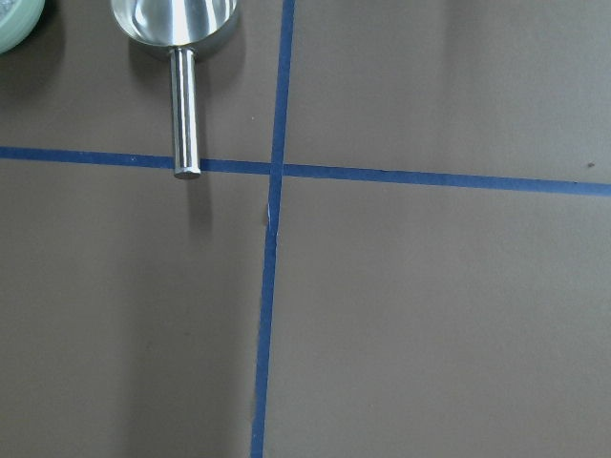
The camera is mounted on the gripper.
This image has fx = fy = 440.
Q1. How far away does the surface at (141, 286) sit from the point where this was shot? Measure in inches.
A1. ~14.1 in

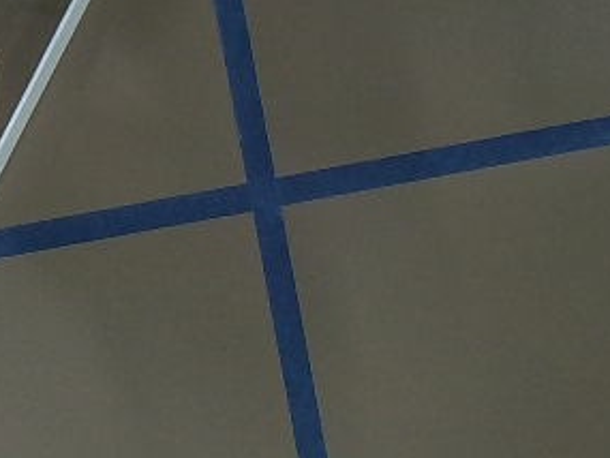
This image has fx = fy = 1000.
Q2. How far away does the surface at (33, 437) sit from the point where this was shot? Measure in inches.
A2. ~13.6 in

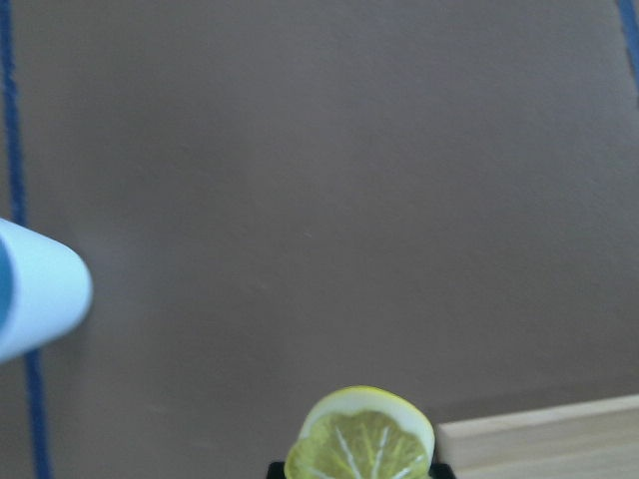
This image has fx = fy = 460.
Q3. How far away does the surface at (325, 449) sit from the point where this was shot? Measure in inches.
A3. ~5.0 in

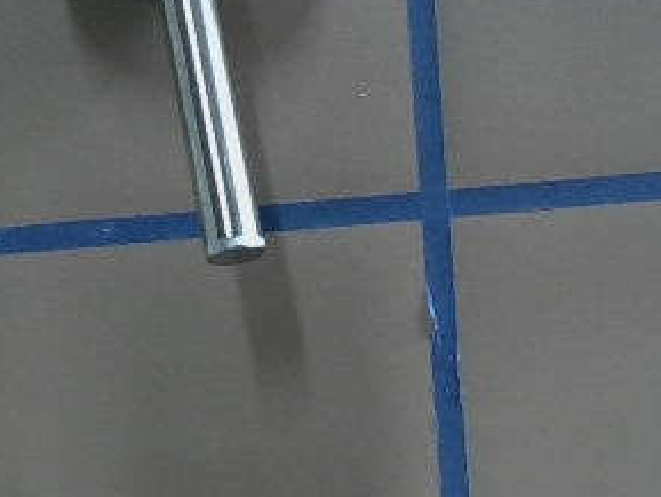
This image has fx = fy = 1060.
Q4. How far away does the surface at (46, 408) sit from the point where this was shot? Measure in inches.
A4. ~15.3 in

